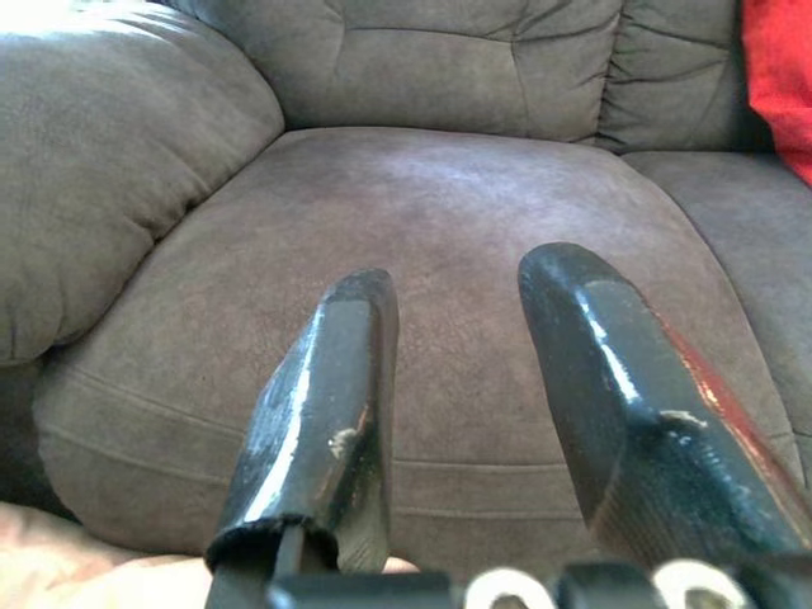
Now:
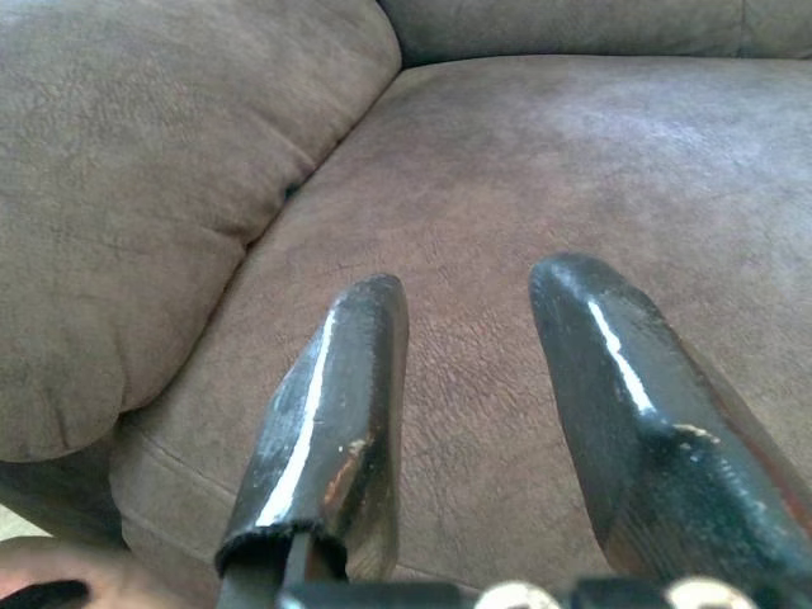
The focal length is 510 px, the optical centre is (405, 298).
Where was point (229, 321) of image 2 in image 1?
[140, 286]
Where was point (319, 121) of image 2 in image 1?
[214, 159]
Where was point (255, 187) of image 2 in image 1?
[164, 196]
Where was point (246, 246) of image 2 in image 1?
[155, 240]
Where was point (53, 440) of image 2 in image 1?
[6, 348]
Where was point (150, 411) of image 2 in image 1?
[73, 349]
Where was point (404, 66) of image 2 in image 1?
[286, 129]
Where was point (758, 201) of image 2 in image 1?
[506, 214]
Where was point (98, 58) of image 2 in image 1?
[47, 95]
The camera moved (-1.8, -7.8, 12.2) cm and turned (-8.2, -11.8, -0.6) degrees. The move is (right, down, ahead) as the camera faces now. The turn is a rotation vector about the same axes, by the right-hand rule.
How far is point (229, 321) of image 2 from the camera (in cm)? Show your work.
Same point in image 1: (140, 286)
Lens distortion: small
With the camera's turn undone = (140, 286) rotated by (8.2, 11.8, 0.6) degrees = (260, 214)
Disparity in y = 214 − 321 = -107 px
Pixels from centre = 214 − 298 = -84 px
Depth = (focal length × move down − pixels from centre × move ahead) / disparity = (510 × (-7.8) − (-84) × 12.2) / (-107) = (-3978 − (-1024.8)) / (-107) = -2953.2 / (-107) = 27.6 cm
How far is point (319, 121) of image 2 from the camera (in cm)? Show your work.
Same point in image 1: (214, 159)
Lens distortion: small
With the camera's turn undone = (214, 159) rotated by (8.2, 11.8, 0.6) degrees = (322, 85)
Disparity in y = 85 − 121 = -36 px
Pixels from centre = 85 − 298 = -213 px
Depth = (focal length × move down − pixels from centre × move ahead) / disparity = (510 × (-7.8) − (-213) × 12.2) / (-36) = (-3978 − (-2598.6)) / (-36) = -1379.4 / (-36) = 38.3 cm
